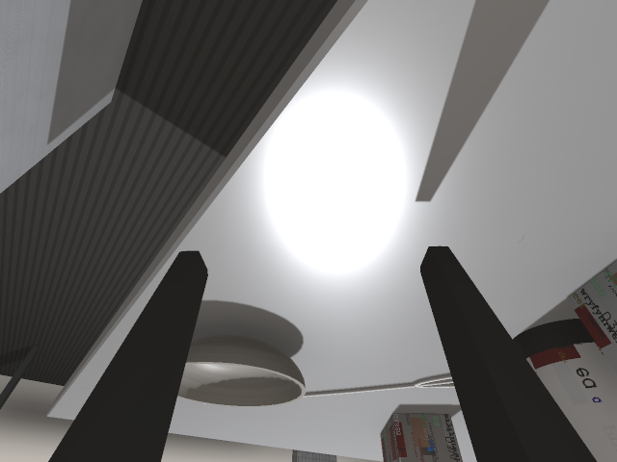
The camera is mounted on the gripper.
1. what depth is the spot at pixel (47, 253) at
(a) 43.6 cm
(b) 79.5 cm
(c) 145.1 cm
(c)
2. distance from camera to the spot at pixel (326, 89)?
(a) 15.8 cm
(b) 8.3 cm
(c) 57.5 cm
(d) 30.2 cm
(b)
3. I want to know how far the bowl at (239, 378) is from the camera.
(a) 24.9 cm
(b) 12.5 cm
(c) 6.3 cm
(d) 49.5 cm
(a)
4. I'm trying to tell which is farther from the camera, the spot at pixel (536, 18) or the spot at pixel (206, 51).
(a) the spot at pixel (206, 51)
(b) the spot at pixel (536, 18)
(a)
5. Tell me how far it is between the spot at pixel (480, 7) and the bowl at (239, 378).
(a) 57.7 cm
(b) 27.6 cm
(b)
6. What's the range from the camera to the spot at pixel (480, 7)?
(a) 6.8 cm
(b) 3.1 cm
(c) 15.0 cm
(a)
